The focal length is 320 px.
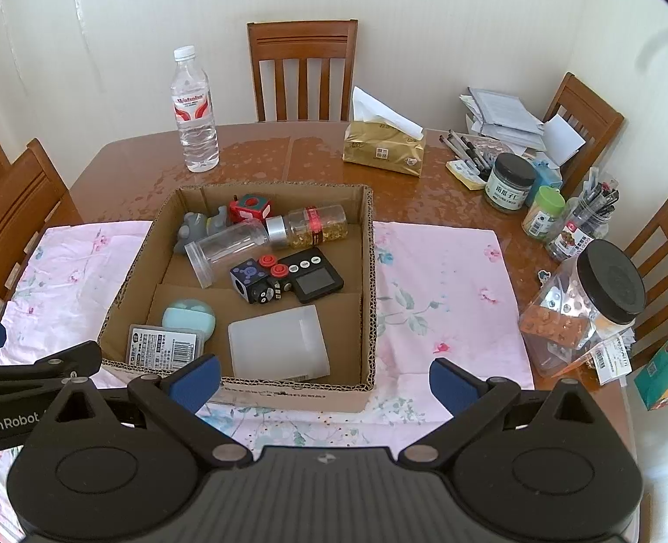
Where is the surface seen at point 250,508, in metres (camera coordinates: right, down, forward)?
(-0.013, 0.037, 0.040)

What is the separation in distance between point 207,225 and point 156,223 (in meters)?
0.06

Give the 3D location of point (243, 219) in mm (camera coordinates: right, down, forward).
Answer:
(-108, -63, 375)

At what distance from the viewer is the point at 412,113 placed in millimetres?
1207

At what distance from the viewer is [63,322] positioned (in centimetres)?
31.5

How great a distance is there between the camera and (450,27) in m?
0.90

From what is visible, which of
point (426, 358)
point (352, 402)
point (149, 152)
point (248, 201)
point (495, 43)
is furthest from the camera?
point (495, 43)

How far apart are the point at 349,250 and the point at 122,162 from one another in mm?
516

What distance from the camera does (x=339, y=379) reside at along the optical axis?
11.48 inches

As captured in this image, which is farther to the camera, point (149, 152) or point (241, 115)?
point (241, 115)

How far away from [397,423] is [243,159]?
18.66 inches

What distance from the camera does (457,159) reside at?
0.55m

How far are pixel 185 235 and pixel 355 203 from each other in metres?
0.21

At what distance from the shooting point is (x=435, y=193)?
48.6 cm

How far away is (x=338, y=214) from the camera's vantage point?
14.37 inches

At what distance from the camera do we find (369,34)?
0.94 meters

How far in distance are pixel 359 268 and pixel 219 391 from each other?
0.20 metres

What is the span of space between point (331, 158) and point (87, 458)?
0.55 m

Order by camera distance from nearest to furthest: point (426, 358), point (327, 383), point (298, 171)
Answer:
point (327, 383), point (426, 358), point (298, 171)

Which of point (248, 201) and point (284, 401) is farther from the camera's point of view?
point (248, 201)

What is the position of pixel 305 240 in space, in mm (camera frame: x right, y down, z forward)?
(-32, -35, 364)

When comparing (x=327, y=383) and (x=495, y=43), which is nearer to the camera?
(x=327, y=383)

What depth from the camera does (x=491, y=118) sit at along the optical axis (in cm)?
92.6
